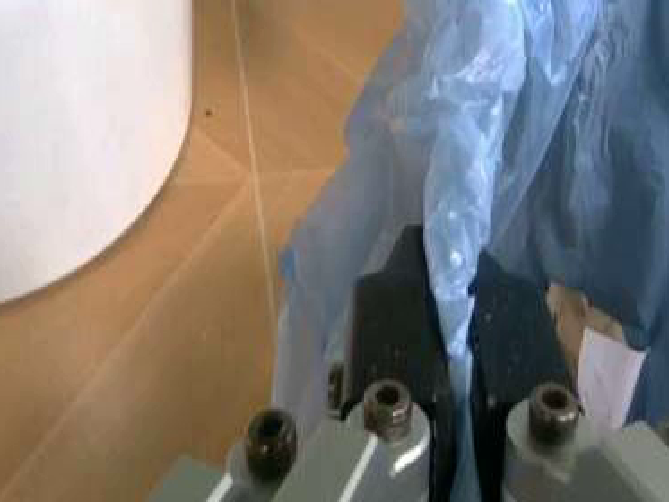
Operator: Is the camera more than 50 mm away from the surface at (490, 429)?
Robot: yes
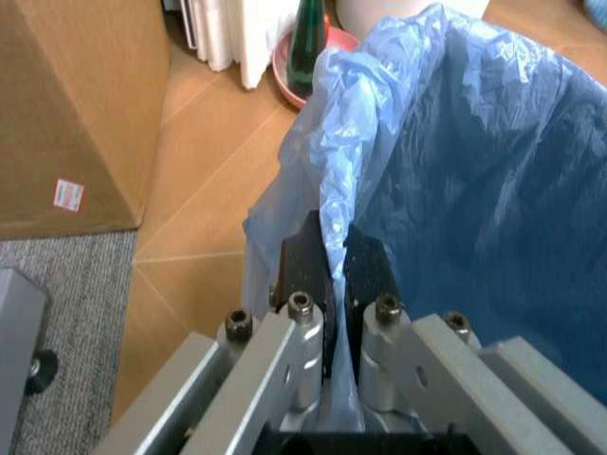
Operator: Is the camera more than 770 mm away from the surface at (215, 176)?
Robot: no
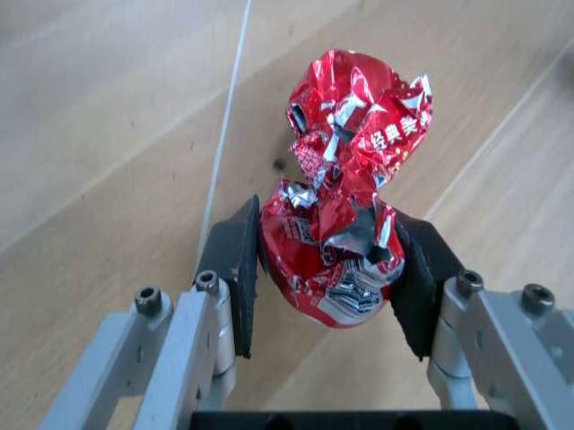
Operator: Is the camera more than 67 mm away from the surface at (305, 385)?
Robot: yes
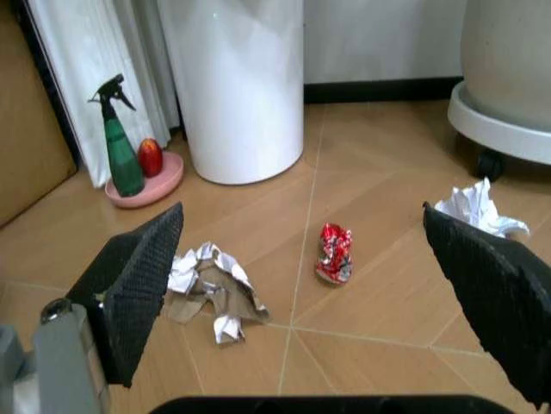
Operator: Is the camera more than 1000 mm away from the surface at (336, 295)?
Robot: no
